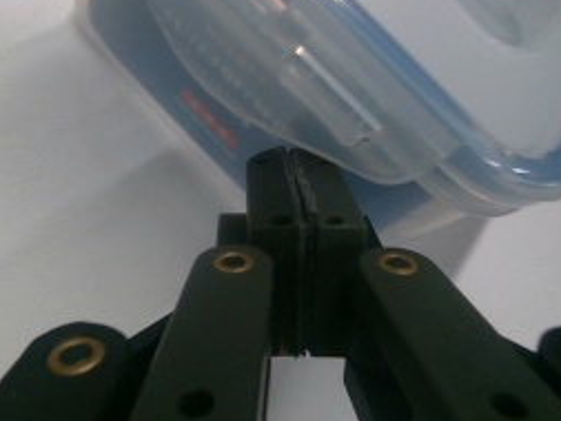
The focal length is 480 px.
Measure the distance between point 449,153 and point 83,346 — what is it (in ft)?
0.218

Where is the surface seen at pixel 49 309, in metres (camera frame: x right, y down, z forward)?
(-0.051, 0.022, 0.104)

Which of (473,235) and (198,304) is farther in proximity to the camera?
(473,235)

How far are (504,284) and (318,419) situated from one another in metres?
0.087

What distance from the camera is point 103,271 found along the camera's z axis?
11.3cm

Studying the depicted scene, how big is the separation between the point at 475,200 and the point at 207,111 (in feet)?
0.228

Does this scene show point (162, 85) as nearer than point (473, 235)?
Yes

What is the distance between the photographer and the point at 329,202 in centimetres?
8.7

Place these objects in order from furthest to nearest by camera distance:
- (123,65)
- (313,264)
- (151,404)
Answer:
(123,65) > (313,264) > (151,404)

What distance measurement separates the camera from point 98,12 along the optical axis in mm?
131

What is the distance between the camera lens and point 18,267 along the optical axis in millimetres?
105

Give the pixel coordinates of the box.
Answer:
[404, 36]

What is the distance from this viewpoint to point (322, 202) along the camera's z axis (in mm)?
87

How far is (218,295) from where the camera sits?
0.068 meters

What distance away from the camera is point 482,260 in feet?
0.556

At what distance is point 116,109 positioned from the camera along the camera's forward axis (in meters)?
0.132

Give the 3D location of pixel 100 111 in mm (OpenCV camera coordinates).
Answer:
(-50, -27, 130)
